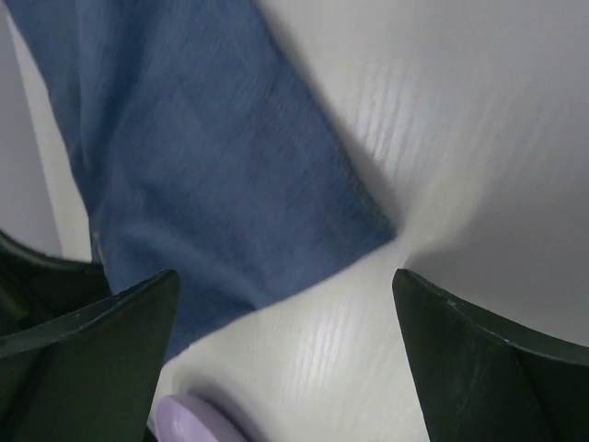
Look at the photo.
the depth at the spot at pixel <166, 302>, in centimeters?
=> 13 centimeters
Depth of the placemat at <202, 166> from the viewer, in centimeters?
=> 21 centimeters
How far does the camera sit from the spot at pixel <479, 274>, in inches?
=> 5 inches
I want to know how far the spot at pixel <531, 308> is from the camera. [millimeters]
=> 117 millimeters
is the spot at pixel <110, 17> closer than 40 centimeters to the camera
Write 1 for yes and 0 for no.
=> 1
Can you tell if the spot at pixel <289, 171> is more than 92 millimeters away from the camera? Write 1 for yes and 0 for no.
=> 1
